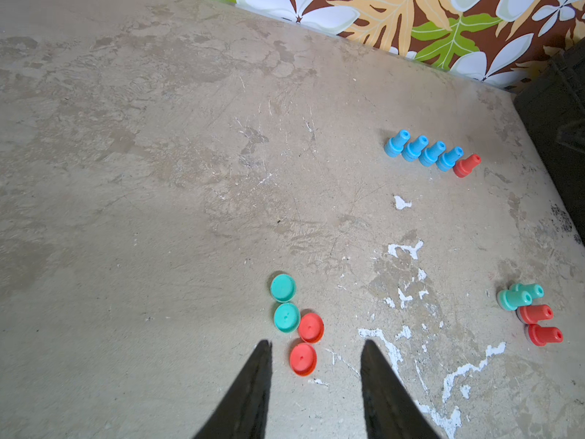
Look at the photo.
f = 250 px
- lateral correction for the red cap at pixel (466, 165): Right.
